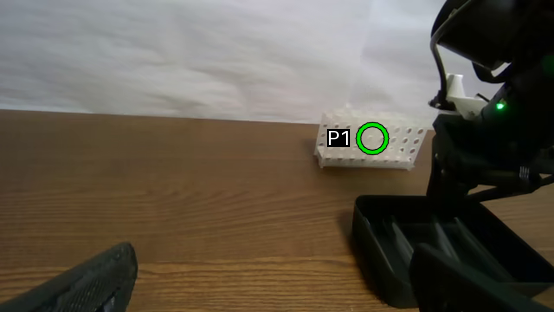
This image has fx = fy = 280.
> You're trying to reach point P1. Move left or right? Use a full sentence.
To grasp point P1, the jaws have to slide right.
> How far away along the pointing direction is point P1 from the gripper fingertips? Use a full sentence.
The approach-axis offset between the TCP and point P1 is 15.1 in.
